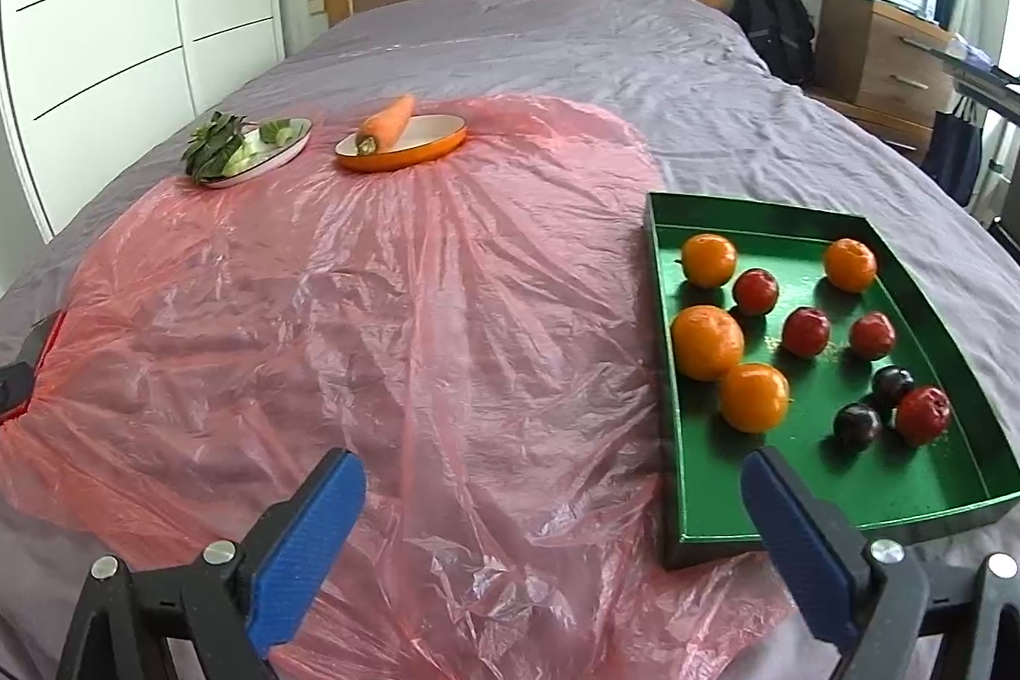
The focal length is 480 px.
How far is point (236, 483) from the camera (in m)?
0.200
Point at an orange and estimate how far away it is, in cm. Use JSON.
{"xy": [706, 336], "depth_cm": 24.6}
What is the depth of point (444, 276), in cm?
32.2
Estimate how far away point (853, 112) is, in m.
1.356
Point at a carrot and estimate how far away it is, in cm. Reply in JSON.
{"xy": [380, 132], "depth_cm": 50.4}
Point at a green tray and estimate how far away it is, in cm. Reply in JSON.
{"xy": [898, 504], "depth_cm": 18.9}
